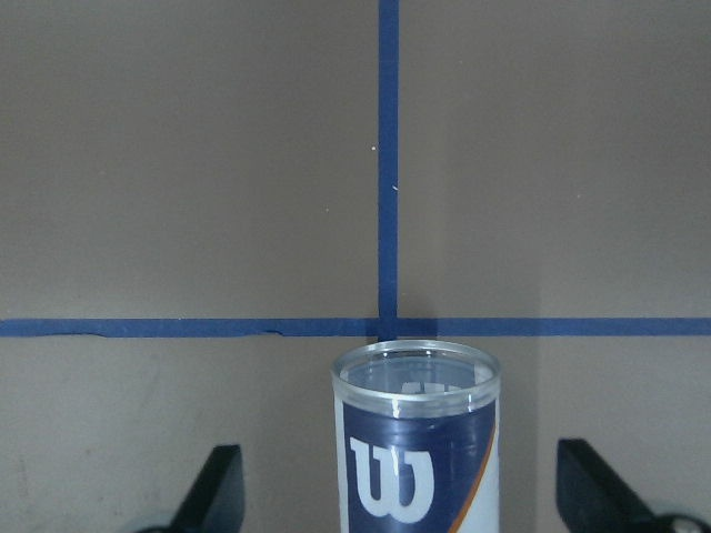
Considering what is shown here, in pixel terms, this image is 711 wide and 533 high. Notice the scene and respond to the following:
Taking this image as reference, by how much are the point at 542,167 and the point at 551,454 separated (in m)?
0.154

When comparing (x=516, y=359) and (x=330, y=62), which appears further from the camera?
(x=516, y=359)

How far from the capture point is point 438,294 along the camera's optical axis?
0.868 ft

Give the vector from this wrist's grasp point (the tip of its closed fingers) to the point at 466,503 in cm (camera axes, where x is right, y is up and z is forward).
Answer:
(2.9, -3.3, 4.0)

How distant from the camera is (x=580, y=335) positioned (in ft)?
0.885

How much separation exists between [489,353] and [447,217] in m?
0.075

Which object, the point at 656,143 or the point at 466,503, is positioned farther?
the point at 656,143

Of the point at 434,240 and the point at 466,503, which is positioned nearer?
the point at 466,503

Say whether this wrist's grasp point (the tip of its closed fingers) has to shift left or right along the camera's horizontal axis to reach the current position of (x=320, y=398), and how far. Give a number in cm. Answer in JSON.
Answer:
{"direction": "left", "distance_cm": 3.3}

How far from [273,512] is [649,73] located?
0.299 m

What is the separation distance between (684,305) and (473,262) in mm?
115

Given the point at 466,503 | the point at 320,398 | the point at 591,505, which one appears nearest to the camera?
the point at 591,505

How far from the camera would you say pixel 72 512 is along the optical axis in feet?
0.894

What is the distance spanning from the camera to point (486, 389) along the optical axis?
20.3cm

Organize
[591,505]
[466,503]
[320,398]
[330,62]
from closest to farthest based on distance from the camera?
[591,505] → [466,503] → [330,62] → [320,398]

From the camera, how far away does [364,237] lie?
0.260 metres

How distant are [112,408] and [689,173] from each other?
12.61 inches

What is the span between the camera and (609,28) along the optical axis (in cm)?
25.1

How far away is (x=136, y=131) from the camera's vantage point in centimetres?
25.0

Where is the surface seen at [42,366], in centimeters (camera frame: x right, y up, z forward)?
(-16.4, -5.3, 26.2)

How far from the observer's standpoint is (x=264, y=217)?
257 mm

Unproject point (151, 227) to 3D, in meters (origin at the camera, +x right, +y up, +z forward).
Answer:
(-0.105, 0.018, 0.255)

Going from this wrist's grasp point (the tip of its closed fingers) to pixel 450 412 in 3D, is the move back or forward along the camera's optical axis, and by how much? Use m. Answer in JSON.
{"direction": "forward", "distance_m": 0.035}

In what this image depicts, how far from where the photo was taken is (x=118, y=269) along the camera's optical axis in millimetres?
257

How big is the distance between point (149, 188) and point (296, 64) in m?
0.094

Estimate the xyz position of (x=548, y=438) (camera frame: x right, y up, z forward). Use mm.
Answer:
(100, -94, 276)

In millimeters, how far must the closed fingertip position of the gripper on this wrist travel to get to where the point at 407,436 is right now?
37
